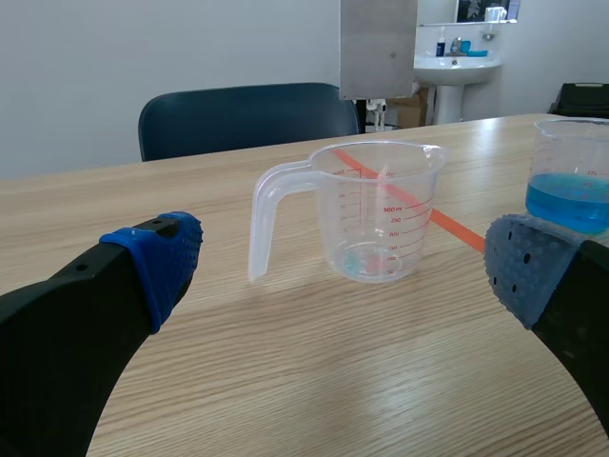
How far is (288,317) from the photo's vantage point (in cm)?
24.7

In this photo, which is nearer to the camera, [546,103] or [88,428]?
[88,428]

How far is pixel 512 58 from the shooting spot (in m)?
2.27

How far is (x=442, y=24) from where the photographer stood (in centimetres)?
227.9

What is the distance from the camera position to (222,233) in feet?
1.17

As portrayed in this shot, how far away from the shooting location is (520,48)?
224.1 cm

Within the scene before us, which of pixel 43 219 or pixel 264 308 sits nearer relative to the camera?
pixel 264 308

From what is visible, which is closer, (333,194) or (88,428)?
(88,428)

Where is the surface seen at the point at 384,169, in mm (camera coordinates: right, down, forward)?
(59, -50, 286)

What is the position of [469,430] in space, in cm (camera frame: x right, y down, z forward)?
(7.5, 9.1, 17.2)

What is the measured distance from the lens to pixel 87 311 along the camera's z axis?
0.236 ft

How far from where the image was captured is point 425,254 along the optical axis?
311mm

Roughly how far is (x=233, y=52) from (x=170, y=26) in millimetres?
202

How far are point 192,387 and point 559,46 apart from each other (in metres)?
2.83

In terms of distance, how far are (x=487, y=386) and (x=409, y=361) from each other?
0.134 ft

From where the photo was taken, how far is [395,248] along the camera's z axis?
0.26 metres

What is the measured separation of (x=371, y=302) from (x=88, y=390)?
20.5 cm

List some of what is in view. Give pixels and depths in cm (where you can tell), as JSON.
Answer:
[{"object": "blue-liquid beaker", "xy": [574, 180]}, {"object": "dark chair", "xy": [243, 114], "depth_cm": 74.6}, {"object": "plate", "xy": [378, 48]}, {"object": "clear beaker", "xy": [365, 224]}]
